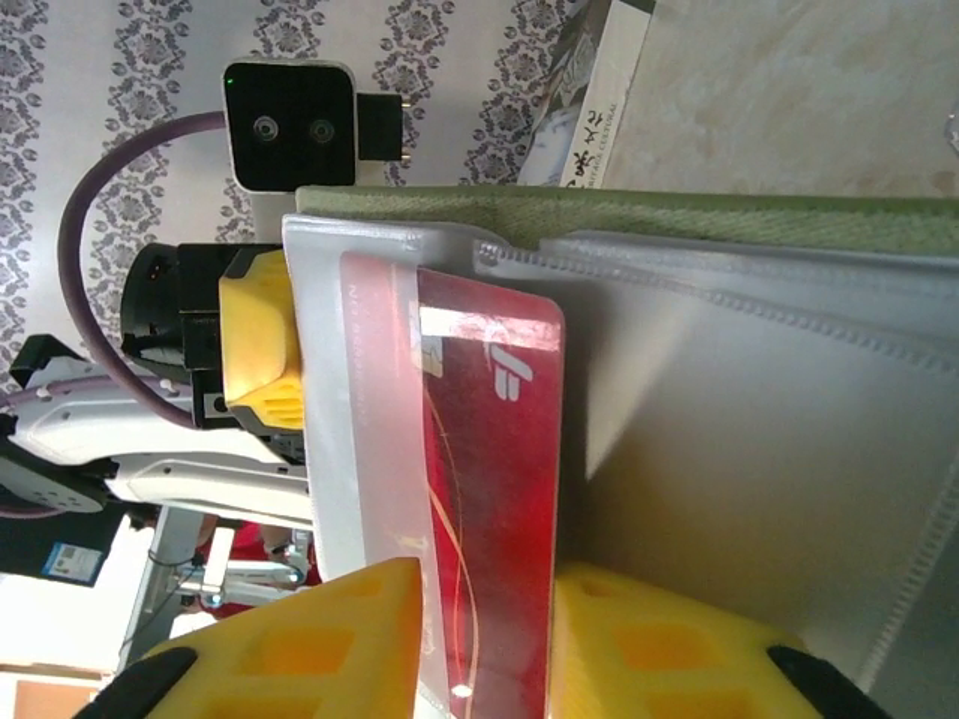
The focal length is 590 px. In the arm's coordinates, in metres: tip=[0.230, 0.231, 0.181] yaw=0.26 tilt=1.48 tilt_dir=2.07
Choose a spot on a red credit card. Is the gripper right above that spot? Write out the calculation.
Red credit card: at (495, 496)
Spot straight below the gripper: (483, 588)
Offset right in the image: about 0.020 m
Offset up in the image: about 0.002 m
Image right, in the arm's axes = (cos(yaw), sin(yaw)) = (cos(0.26), sin(0.26)) = (0.966, 0.257)
Image up, in the arm's axes = (-sin(yaw), cos(yaw)) = (-0.257, 0.966)
Move = offset right * image right + offset up * image up = 0.020 * (0.966, 0.257) + 0.002 * (-0.257, 0.966) = (0.019, 0.007) m
Goal = tip + move = (0.230, 0.231) + (0.019, 0.007) = (0.249, 0.238) m
Length of the move = sqrt(0.019^2 + 0.007^2) = 0.02025 m
Lined up (within 0.02 m)? 0.02025 >= 0.02, so no
